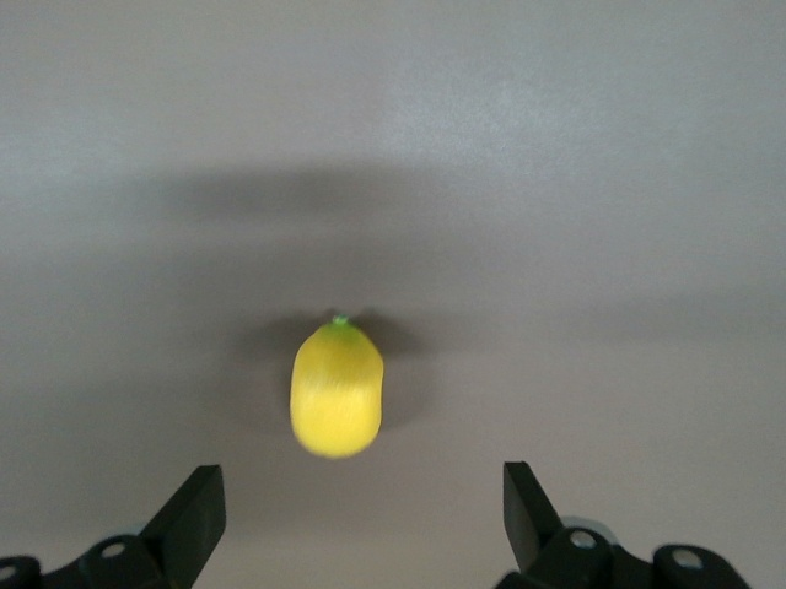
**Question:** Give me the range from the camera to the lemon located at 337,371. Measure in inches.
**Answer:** About 11.0in.

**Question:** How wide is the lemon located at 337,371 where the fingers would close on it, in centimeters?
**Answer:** About 5.4cm.

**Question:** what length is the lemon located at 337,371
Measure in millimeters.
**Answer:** About 90mm.

